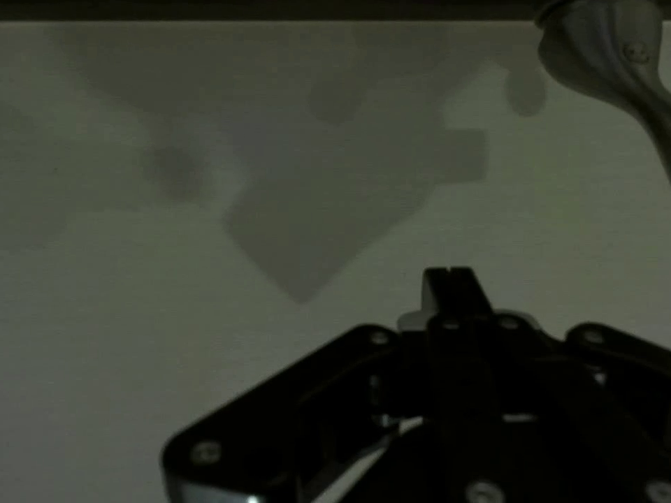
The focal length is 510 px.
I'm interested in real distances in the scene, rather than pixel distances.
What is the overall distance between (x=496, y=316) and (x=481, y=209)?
0.208 metres

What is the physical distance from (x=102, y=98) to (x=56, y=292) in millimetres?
118

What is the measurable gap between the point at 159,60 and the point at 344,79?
0.110 m

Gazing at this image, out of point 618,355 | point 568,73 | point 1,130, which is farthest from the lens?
point 1,130

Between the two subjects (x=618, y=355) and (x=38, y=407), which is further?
(x=38, y=407)

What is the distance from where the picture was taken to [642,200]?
1.101 feet

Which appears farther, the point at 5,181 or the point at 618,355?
the point at 5,181

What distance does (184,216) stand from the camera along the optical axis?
12.39 inches

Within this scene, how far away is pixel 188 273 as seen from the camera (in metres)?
0.317

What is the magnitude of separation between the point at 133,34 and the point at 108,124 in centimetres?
5.5

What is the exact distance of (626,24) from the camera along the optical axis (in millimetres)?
203

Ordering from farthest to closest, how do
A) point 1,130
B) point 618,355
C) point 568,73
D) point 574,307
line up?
point 574,307 > point 1,130 > point 568,73 > point 618,355

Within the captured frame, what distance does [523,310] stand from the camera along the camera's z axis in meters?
0.332

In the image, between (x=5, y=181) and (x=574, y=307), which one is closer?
(x=5, y=181)

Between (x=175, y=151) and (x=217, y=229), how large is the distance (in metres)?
0.053

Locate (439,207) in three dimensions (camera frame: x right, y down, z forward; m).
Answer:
(0.067, -0.028, 0.325)

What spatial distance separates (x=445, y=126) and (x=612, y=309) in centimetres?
16.7

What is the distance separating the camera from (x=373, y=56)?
0.317 meters

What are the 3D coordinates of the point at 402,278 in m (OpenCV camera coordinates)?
(0.043, 0.017, 0.325)

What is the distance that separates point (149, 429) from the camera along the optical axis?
1.049 feet

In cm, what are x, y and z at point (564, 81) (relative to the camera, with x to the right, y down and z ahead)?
(10.0, -7.4, 22.0)

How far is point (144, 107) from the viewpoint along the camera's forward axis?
0.310m

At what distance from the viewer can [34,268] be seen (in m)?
0.311
